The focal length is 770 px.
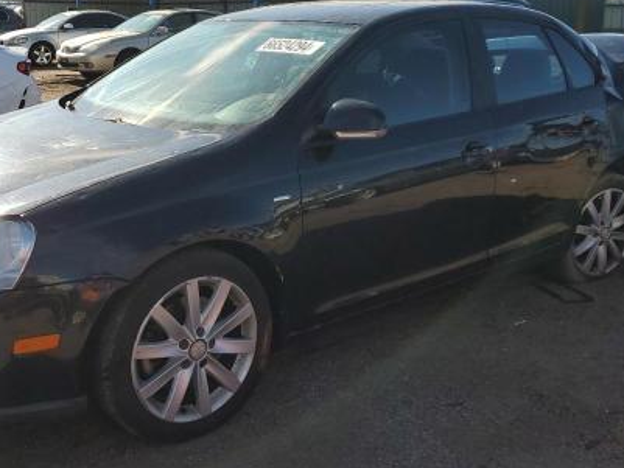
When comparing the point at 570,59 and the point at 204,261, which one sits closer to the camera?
the point at 204,261

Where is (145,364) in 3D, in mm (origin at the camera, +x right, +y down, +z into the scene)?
(-594, 465, 2709)

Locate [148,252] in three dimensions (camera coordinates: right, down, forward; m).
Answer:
(-0.55, 0.06, 2.56)

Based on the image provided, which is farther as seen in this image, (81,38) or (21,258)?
(81,38)

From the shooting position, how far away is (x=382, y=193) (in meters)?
3.23

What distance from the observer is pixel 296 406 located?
319cm

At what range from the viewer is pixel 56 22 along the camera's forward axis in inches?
769

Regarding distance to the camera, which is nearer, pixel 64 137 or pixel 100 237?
pixel 100 237

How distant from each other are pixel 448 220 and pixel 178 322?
142cm

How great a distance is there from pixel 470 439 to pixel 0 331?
1.78 m

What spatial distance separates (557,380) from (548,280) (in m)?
1.25

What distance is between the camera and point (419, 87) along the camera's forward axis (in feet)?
11.5

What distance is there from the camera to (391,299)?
11.3 ft

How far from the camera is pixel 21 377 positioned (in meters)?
2.44

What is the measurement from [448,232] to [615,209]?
1.56m

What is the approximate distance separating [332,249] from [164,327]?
0.78 metres

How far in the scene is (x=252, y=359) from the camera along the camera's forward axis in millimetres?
2978

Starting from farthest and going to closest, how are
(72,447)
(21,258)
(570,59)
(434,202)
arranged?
(570,59)
(434,202)
(72,447)
(21,258)

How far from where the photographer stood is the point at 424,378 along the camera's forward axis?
3.48 meters

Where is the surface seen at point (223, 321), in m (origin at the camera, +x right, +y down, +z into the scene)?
(-0.33, 0.33, 2.87)

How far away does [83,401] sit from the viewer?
8.46ft

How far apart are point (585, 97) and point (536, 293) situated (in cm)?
113

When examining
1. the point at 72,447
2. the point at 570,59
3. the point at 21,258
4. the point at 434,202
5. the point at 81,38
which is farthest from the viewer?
the point at 81,38
